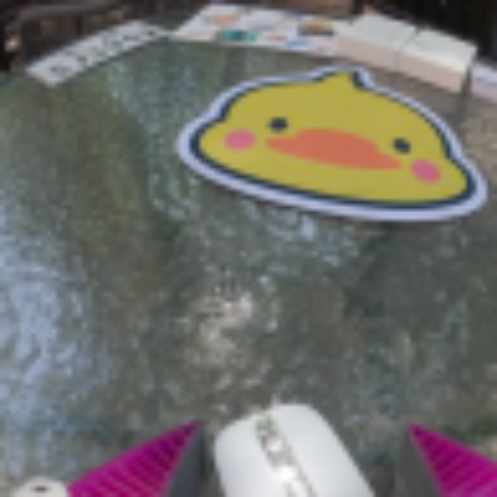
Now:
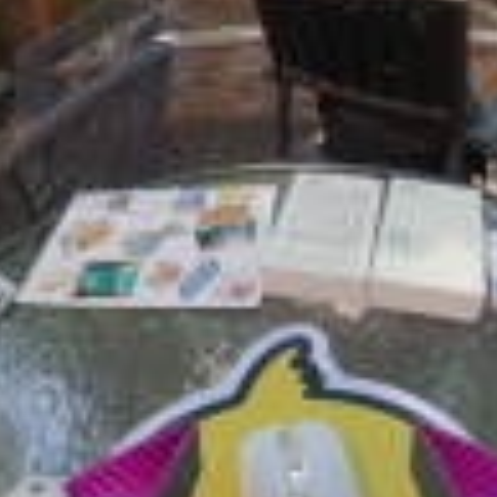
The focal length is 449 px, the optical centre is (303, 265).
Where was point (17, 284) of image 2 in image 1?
[169, 30]
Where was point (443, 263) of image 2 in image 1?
[443, 58]
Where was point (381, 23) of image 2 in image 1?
out of view
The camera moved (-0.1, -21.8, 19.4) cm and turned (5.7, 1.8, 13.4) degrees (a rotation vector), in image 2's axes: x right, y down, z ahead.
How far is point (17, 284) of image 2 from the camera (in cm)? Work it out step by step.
Match in image 1: (169, 30)
Lens distortion: too large to triangulate
Depth ≈ 33.3 cm
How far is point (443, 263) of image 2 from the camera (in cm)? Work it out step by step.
Match in image 1: (443, 58)
Lens distortion: too large to triangulate
Depth ≈ 29.1 cm
